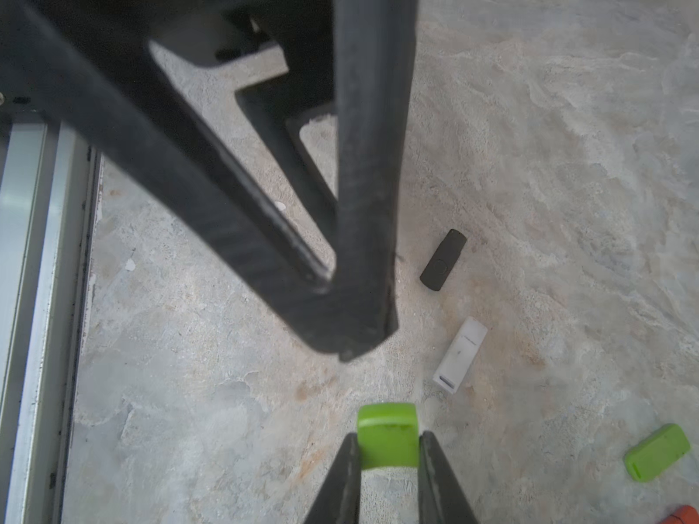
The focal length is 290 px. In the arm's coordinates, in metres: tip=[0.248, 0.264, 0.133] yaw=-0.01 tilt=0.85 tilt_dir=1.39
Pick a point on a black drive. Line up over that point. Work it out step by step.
Black drive: pixel (443, 265)
Where the gripper would land: (390, 445)
Gap right in the picture ≈ 0.065 m
Gap up in the picture ≈ 0.109 m
Picture right, in the arm's axes = (cos(yaw), sin(yaw)) = (cos(-0.01), sin(-0.01)) = (1.000, -0.010)
Picture up, in the arm's axes = (-sin(yaw), cos(yaw)) = (0.010, 1.000)
Move = gap right * picture right + gap up * picture up = 0.065 * (1.000, -0.010) + 0.109 * (0.010, 1.000) = (0.066, 0.108) m
New position = tip + move = (0.248, 0.264) + (0.066, 0.108) = (0.314, 0.372) m
Distance to move = sqrt(0.066^2 + 0.108^2) = 0.127 m
Lined up to begin with (within 0.02 m)? 0.127 >= 0.02, so no
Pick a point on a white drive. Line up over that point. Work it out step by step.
White drive: pixel (461, 354)
Where the gripper would land: (390, 445)
Gap right in the picture ≈ 0.079 m
Gap up in the picture ≈ 0.043 m
Picture right, in the arm's axes = (cos(yaw), sin(yaw)) = (cos(-0.01), sin(-0.01)) = (1.000, -0.010)
Picture up, in the arm's axes = (-sin(yaw), cos(yaw)) = (0.010, 1.000)
Move = gap right * picture right + gap up * picture up = 0.079 * (1.000, -0.010) + 0.043 * (0.010, 1.000) = (0.079, 0.042) m
New position = tip + move = (0.248, 0.264) + (0.079, 0.042) = (0.327, 0.306) m
Distance to move = sqrt(0.079^2 + 0.042^2) = 0.089 m
Lined up to begin with (within 0.02 m)? 0.089 >= 0.02, so no
